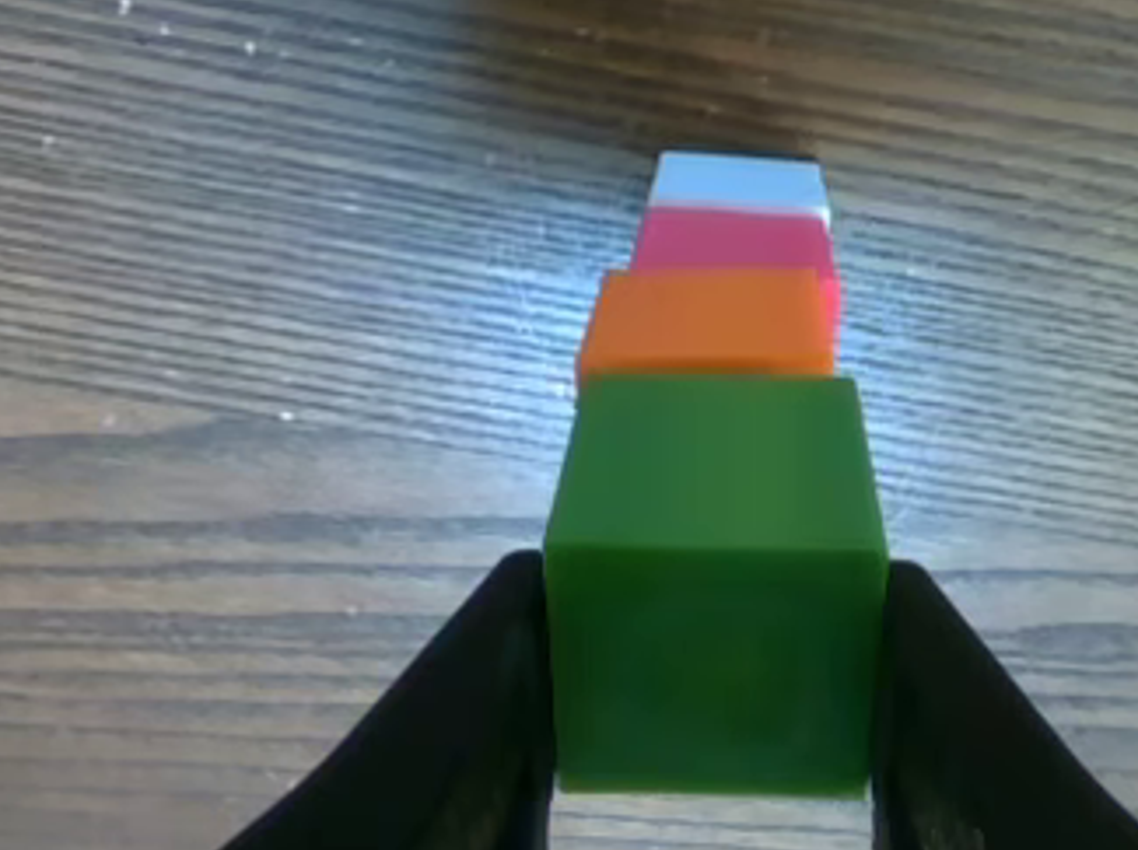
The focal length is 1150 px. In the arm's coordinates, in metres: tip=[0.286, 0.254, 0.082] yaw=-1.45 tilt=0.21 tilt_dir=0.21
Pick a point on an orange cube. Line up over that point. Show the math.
Orange cube: at (712, 327)
Going straight down, the gripper lands at: (712, 619)
Gap right in the image ≈ -0.001 m
Gap up in the image ≈ 0.019 m
Image right, in the arm's axes = (cos(yaw), sin(yaw)) = (cos(-1.45), sin(-1.45)) = (0.121, -0.993)
Image up, in the arm's axes = (-sin(yaw), cos(yaw)) = (0.993, 0.121)
Move = gap right × image right + gap up × image up = -0.001 × (0.121, -0.993) + 0.019 × (0.993, 0.121) = (0.019, 0.003) m
Goal = tip + move = (0.286, 0.254) + (0.019, 0.003) = (0.305, 0.257) m
Distance to move = √(0.019² + 0.003²) = 0.019 m
Lined up before moving (within 0.02 m)? 0.019 < 0.02, so yes
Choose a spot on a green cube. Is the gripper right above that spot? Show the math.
Green cube: at (716, 606)
Going straight down, the gripper lands at: (712, 619)
Gap right in the image ≈ 0.001 m
Gap up in the image ≈ 0.009 m
Image right, in the arm's axes = (cos(yaw), sin(yaw)) = (cos(-1.45), sin(-1.45)) = (0.121, -0.993)
Image up, in the arm's axes = (-sin(yaw), cos(yaw)) = (0.993, 0.121)
Move = gap right × image right + gap up × image up = 0.001 × (0.121, -0.993) + 0.009 × (0.993, 0.121) = (0.009, 0.000) m
Goal = tip + move = (0.286, 0.254) + (0.009, 0.000) = (0.295, 0.254) m
Distance to move = √(0.009² + 0.000²) = 0.009 m
Lined up (within 0.02 m)? 0.009 < 0.02, so yes
